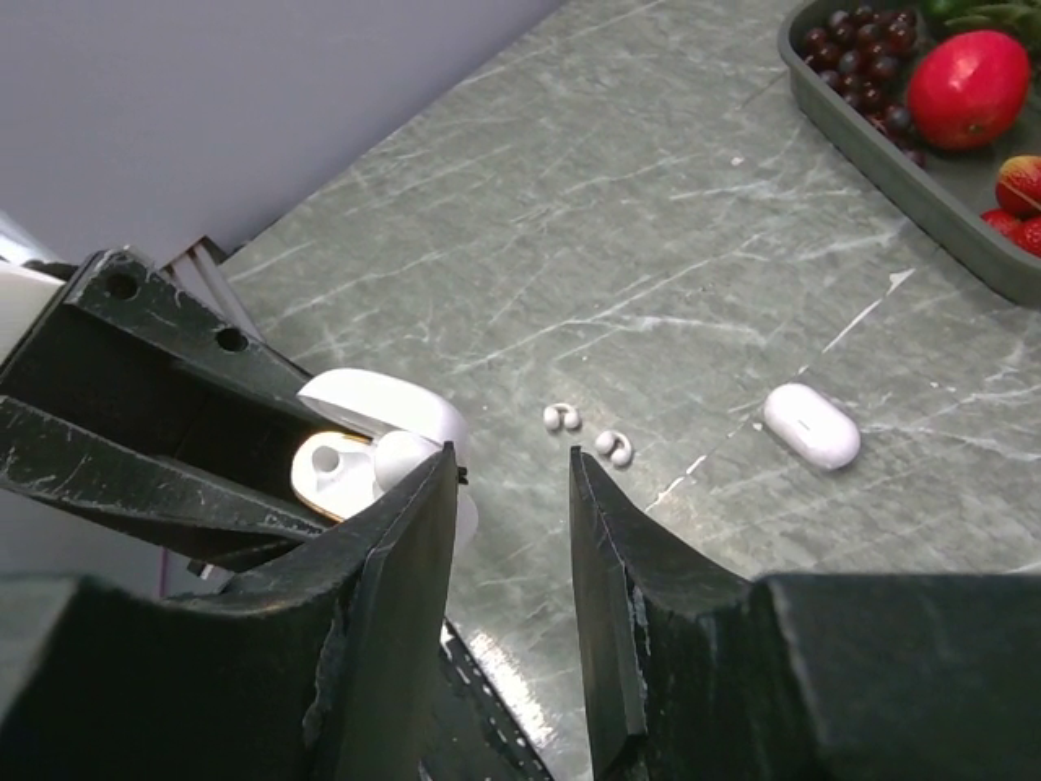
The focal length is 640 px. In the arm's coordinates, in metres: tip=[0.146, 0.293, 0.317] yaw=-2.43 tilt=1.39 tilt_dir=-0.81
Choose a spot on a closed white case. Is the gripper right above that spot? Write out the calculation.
Closed white case: at (812, 425)
Where the gripper would land: (659, 640)
Error right in the image ≈ 0.114 m
Error up in the image ≈ 0.126 m
Image right, in the arm's axes = (cos(yaw), sin(yaw)) = (cos(-2.43), sin(-2.43)) = (-0.757, -0.653)
Image up, in the arm's axes = (-sin(yaw), cos(yaw)) = (0.653, -0.757)
Move = error right × image right + error up × image up = 0.114 × (-0.757, -0.653) + 0.126 × (0.653, -0.757) = (-0.004, -0.170) m
New position = tip + move = (0.146, 0.293) + (-0.004, -0.170) = (0.142, 0.123) m
Distance to move = √((-0.004)² + (-0.170)²) = 0.170 m
Lined up (within 0.02 m)? 0.170 ≥ 0.02, so no
